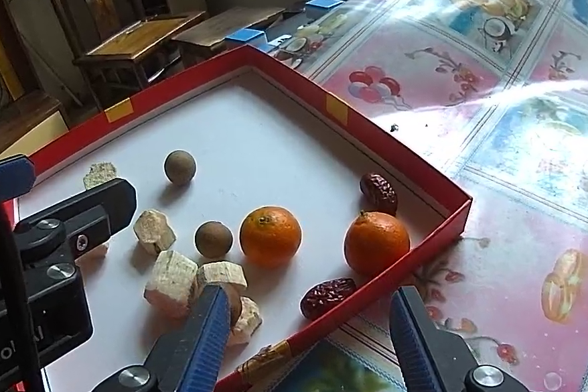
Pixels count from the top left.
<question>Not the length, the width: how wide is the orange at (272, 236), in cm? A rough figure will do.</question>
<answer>3cm, roughly.</answer>
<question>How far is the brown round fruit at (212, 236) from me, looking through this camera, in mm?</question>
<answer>226mm, roughly.</answer>
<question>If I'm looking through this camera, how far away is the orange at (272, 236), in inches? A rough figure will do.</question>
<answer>Close to 8in.</answer>
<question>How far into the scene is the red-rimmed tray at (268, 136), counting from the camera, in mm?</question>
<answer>It's 309mm away.</answer>
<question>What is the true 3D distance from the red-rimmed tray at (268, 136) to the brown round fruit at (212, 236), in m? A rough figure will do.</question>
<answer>Estimated: 0.11m.</answer>
